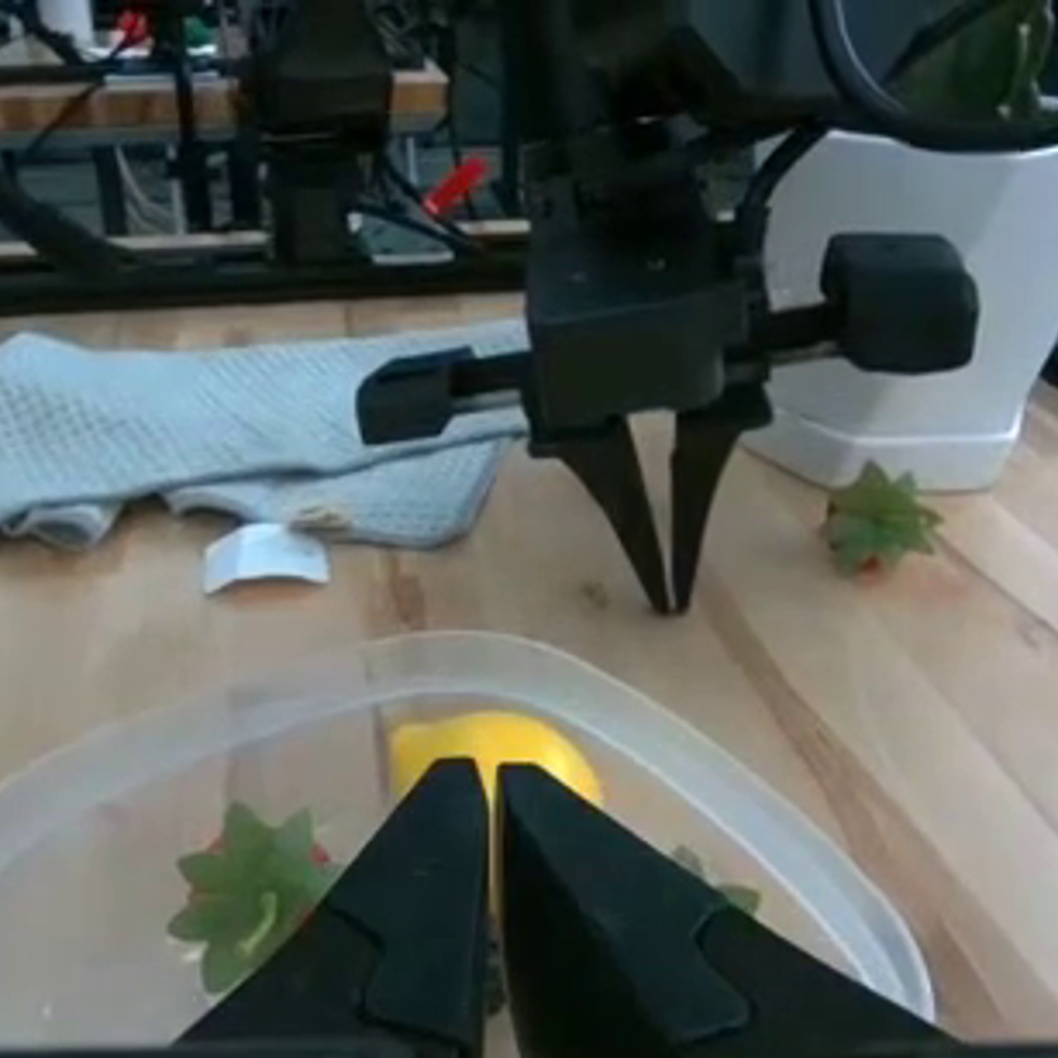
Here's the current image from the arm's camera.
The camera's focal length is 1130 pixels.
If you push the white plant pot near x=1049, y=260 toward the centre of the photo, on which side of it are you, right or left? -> Right.
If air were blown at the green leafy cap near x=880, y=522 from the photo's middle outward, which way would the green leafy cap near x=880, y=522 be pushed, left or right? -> Right.
